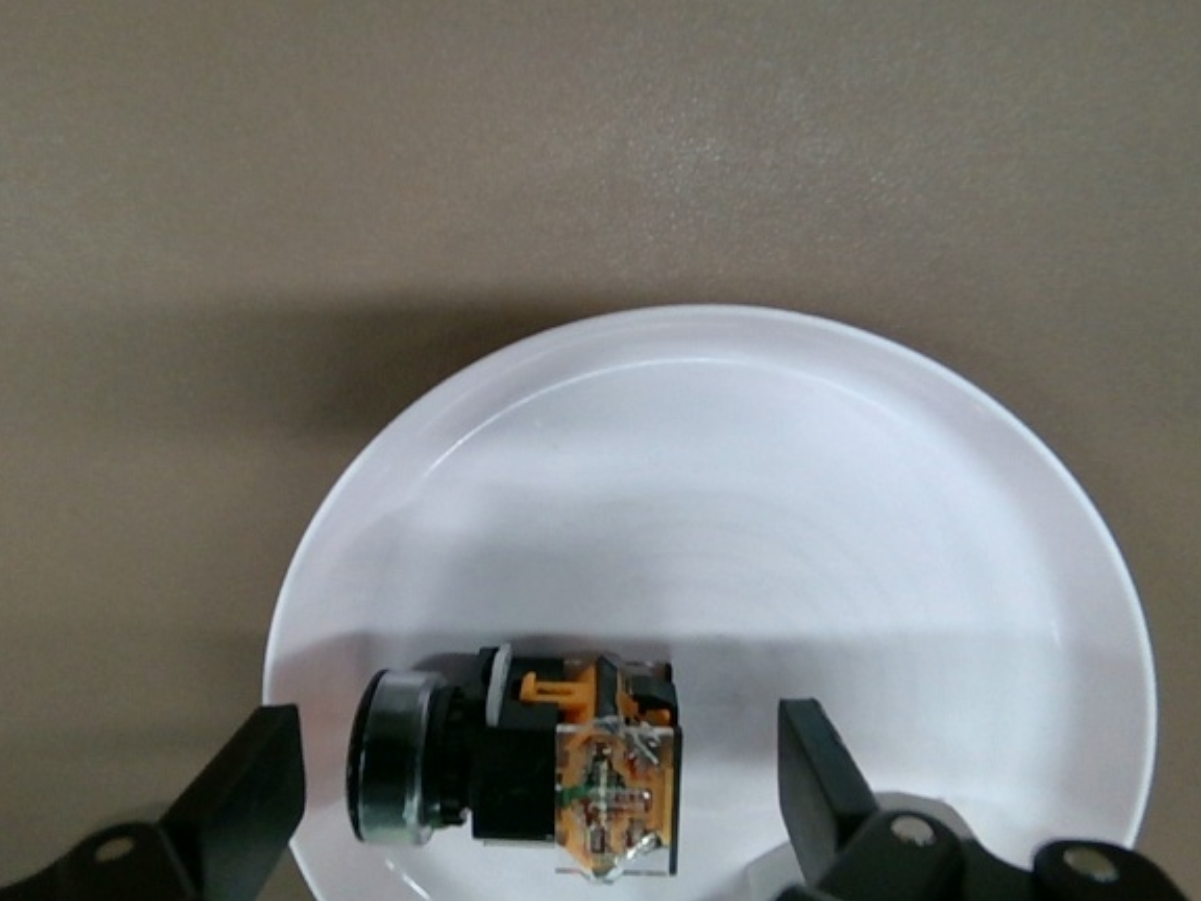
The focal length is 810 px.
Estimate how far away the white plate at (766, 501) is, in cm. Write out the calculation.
Physical size ≈ 17.8 cm
Opposite edges: (266, 691), (1109, 536)
Size in the image = sqrt((1109 - 266)^2 + (691 - 536)^2) = 857 px
Distance = focal length * physical size / size in the image = 810 * 17.8 / 857 = 16.8 cm
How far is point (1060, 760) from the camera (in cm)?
17.8
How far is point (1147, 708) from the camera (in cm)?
16.5
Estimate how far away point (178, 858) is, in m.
0.11
